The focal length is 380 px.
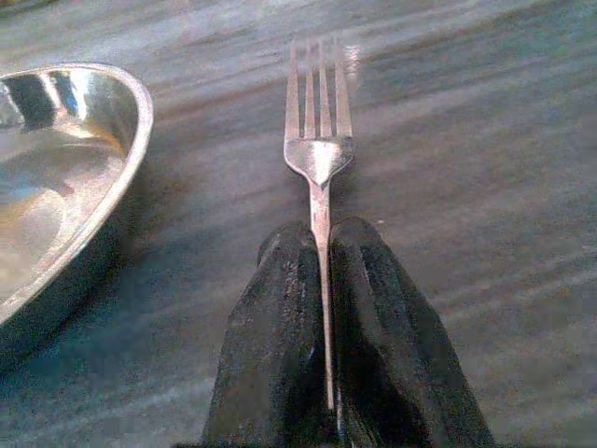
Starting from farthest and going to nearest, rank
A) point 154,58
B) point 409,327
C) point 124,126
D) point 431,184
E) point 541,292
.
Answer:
point 154,58
point 124,126
point 431,184
point 541,292
point 409,327

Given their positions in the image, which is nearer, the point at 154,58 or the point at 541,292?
the point at 541,292

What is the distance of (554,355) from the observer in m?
0.080

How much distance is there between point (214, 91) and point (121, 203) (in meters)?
0.096

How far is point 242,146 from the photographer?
0.492 ft

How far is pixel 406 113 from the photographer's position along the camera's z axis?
14.4 cm

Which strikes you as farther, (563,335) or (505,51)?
(505,51)

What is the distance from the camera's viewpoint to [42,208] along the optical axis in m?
0.142

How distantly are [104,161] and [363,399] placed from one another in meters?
0.139

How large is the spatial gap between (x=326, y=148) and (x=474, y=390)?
0.276ft

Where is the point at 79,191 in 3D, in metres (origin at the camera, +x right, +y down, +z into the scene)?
(-0.085, -0.010, 0.144)

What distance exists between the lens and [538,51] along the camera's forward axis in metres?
0.155

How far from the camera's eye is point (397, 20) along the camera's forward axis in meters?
0.199

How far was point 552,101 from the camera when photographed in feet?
0.439

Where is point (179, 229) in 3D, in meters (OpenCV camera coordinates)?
(-0.041, 0.004, 0.126)

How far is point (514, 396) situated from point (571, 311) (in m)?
0.026

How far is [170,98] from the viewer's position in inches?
7.53

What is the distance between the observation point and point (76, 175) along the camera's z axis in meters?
0.152

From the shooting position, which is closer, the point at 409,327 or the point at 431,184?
the point at 409,327

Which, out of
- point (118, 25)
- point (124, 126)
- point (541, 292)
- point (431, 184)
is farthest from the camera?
point (118, 25)

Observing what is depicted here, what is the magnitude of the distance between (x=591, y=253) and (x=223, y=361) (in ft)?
0.305

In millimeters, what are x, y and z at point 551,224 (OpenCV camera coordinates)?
(68, 2, 101)

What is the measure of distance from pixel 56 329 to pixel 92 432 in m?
0.035
